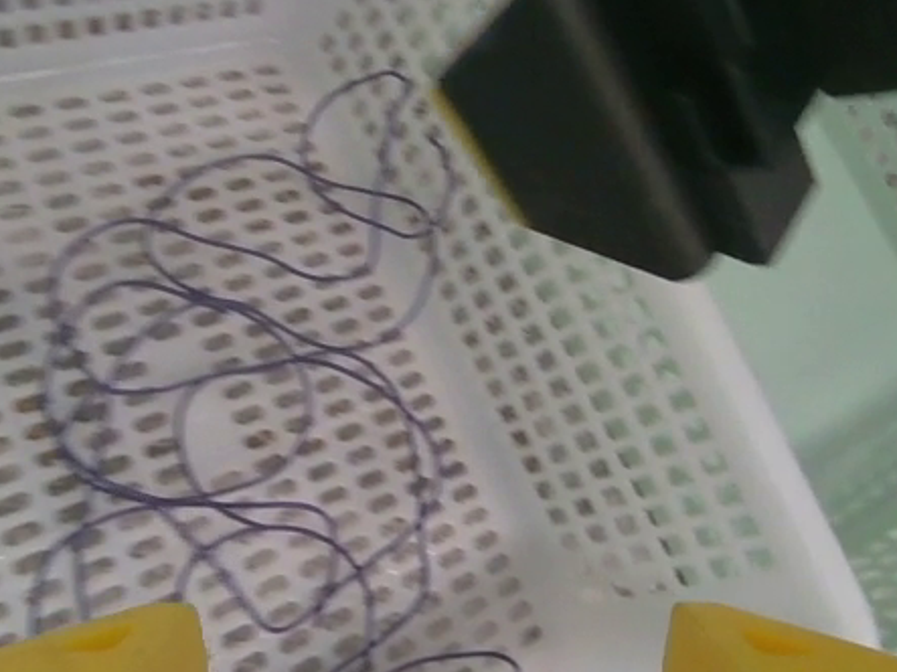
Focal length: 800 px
Question: In this image, which way should the gripper move vertically to get farther from the white basket seen at (11,45)? Answer up or down.
Answer: down

Question: If a person nudged the white basket seen at (11,45) into line with the gripper, toward which side of the image would they nudge it?
Answer: right

